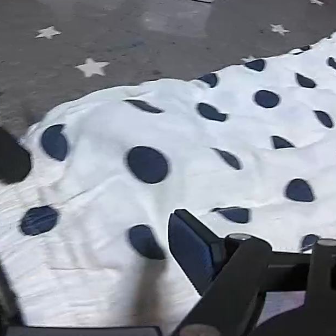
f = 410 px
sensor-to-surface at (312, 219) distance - 24.7 centimetres
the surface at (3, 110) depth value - 26.9 centimetres
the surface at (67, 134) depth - 21.8 centimetres
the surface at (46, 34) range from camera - 34.2 centimetres
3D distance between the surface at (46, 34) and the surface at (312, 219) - 27.3 centimetres
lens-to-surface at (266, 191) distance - 24.7 centimetres
